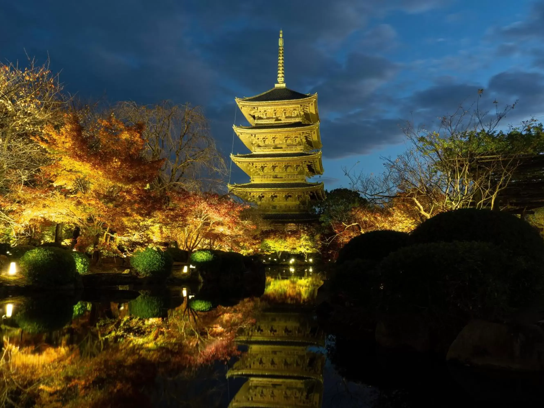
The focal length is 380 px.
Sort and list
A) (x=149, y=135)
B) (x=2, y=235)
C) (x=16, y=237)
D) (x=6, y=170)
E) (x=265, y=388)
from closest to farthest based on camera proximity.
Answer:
(x=265, y=388) → (x=6, y=170) → (x=16, y=237) → (x=2, y=235) → (x=149, y=135)

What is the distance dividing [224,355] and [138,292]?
28.3 ft

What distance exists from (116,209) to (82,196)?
4.06 feet

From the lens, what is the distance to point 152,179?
51.7 ft

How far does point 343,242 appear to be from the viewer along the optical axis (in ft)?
75.3

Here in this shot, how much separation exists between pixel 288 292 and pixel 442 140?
769 centimetres

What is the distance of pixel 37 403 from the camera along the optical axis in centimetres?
371

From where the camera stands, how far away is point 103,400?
3781 mm

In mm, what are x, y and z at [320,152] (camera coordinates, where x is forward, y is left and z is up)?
(31556, -4126, 4352)

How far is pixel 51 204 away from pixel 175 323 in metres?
8.57

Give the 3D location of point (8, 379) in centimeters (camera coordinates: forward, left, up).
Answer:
(428, 298, -198)

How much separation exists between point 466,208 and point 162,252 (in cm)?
1207

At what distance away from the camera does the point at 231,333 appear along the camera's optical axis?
714 cm

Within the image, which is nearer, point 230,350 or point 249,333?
point 230,350

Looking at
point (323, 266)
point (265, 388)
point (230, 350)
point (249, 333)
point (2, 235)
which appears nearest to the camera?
point (265, 388)

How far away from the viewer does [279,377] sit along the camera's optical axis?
15.8 feet

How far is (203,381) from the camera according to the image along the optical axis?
4547 millimetres

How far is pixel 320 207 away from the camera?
104 ft

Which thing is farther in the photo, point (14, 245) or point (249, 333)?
point (14, 245)

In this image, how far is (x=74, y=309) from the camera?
30.1 feet

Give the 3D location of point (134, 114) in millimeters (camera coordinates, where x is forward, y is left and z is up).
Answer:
(20870, 7592, 4922)

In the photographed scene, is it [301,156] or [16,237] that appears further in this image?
[301,156]

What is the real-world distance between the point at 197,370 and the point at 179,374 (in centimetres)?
28
